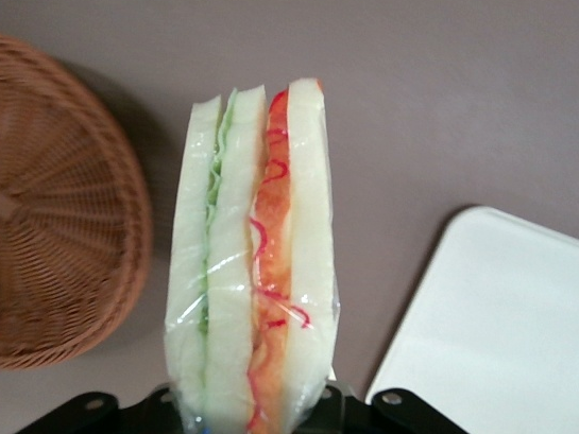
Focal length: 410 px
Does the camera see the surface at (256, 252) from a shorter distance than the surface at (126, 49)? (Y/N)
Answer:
Y
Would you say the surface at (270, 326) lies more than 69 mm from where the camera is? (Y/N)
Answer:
Y
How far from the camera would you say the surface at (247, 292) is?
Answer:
Approximately 110 mm.
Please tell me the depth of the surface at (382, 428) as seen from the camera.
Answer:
It's roughly 104 mm from the lens.
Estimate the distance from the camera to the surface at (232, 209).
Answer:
Estimated at 119 mm.
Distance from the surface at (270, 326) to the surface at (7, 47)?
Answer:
roughly 326 mm
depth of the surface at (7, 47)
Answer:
Close to 314 mm.
